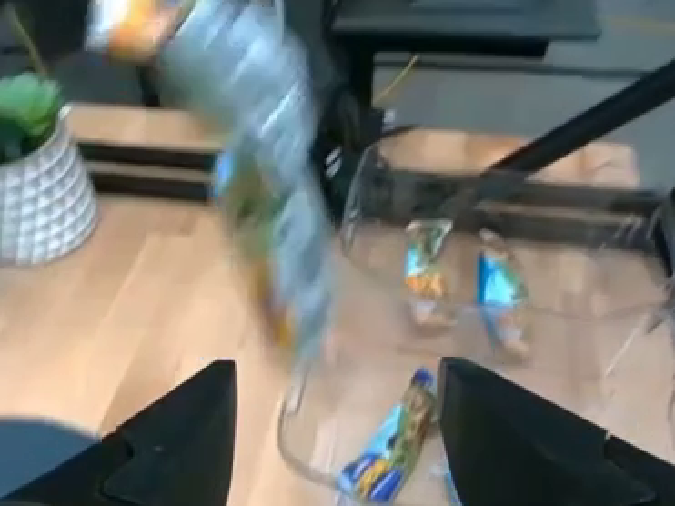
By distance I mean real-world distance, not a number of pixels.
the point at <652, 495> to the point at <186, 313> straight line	52.9 cm
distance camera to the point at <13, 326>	54.2 cm
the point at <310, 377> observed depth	51.0 cm
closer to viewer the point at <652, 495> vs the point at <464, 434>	the point at <652, 495>
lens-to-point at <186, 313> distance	55.8 cm
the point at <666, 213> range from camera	57.1 cm
